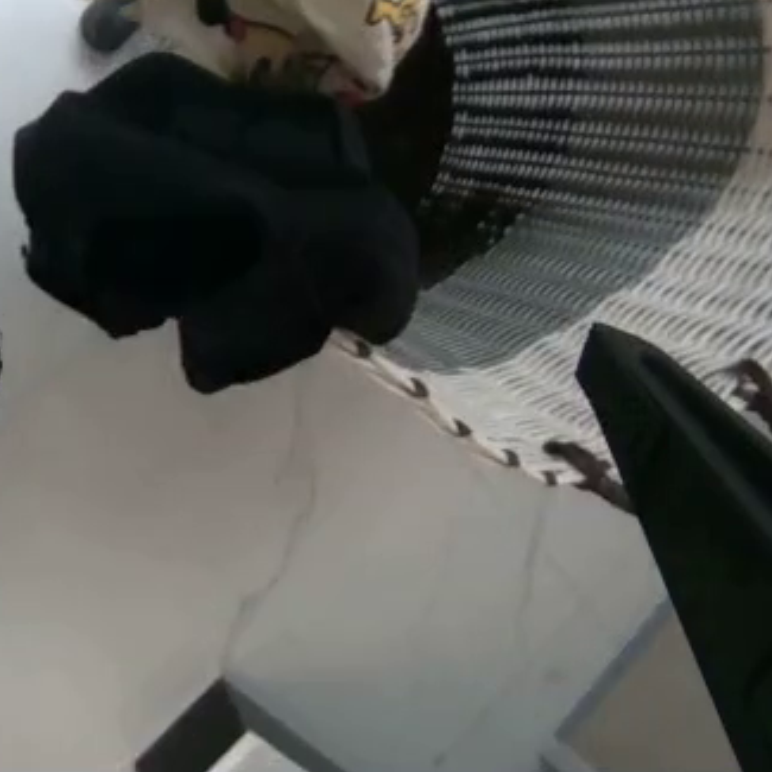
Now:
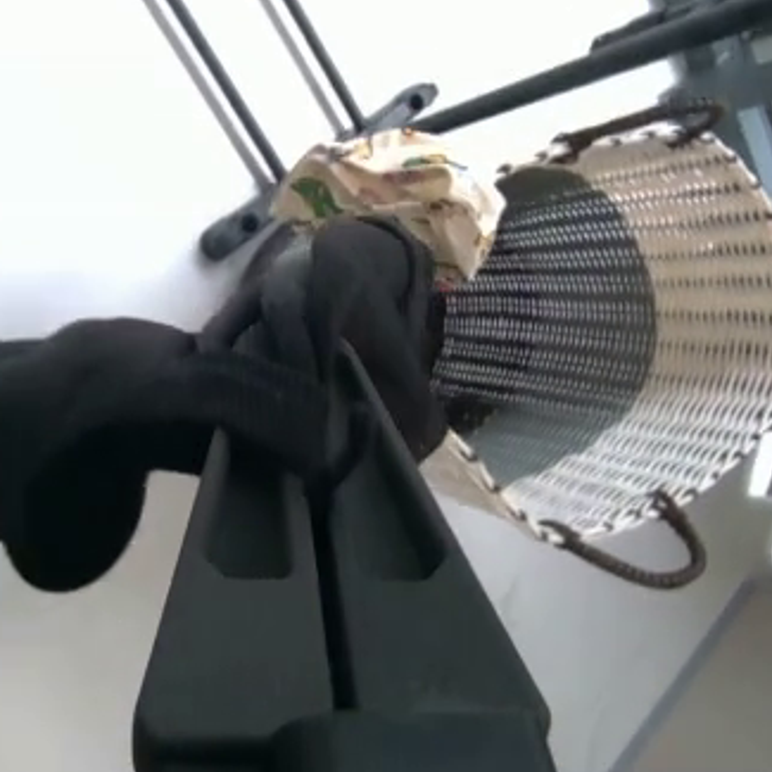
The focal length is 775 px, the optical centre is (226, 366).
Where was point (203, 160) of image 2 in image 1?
out of view
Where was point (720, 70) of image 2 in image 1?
out of view
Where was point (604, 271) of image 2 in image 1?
out of view
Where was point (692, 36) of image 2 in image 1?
out of view
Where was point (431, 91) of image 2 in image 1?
out of view
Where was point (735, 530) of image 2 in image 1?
out of view
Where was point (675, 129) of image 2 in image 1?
out of view
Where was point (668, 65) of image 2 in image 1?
out of view
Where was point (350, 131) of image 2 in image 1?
out of view
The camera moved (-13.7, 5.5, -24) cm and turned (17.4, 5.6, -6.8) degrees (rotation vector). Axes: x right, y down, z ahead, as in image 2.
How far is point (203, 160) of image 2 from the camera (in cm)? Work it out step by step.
Match in image 1: out of view, so can't triangulate
Depth ~ 94.6 cm
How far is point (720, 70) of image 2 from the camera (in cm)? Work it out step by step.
Match in image 1: out of view, so can't triangulate
Depth ~ 121.7 cm
